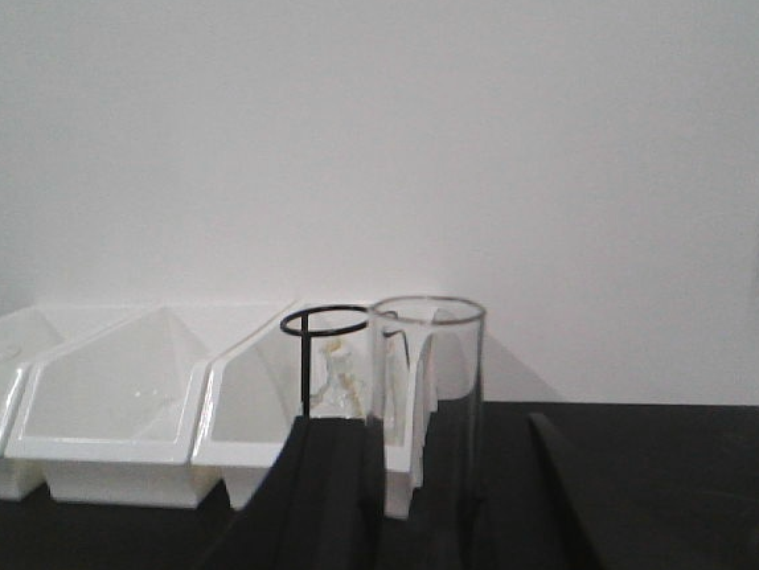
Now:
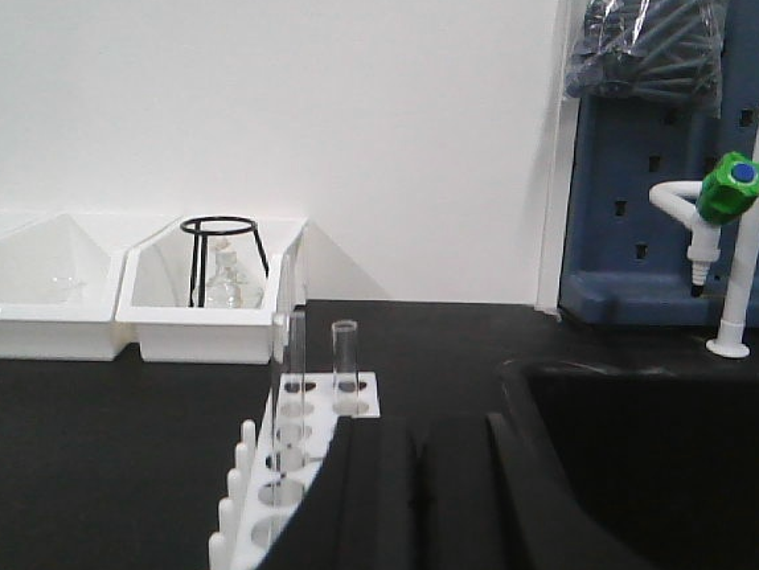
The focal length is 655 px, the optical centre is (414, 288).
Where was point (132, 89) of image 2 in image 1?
[232, 155]
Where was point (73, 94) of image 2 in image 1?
[168, 167]
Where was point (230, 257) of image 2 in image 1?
[344, 360]
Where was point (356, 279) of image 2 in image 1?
[513, 375]
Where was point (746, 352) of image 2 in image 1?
out of view
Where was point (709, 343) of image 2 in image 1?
out of view
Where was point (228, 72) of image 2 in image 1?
[340, 122]
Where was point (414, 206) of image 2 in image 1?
[589, 275]
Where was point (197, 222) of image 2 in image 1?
[304, 316]
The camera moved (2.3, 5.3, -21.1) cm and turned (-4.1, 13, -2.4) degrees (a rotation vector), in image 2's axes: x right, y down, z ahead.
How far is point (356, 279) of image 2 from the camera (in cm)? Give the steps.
Same point in image 1: (513, 375)
Lens distortion: small
Without the rotation = (513, 375) rotated by (4.1, -13, 2.4) degrees = (361, 328)
Shift in y = 328 - 279 = 49 px
Pixels from centre = 328 - 288 = 40 px
Depth = (focal length * move down - pixels from centre * move ahead) / shift = (655 * 5.3 - 40 * (-21.1)) / 49 = (3471.5 - (-844)) / 49 = 4315.5 / 49 = 88.1 cm
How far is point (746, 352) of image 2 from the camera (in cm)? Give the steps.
Same point in image 1: out of view, so can't triangulate
Estimated depth ~ 73.9 cm
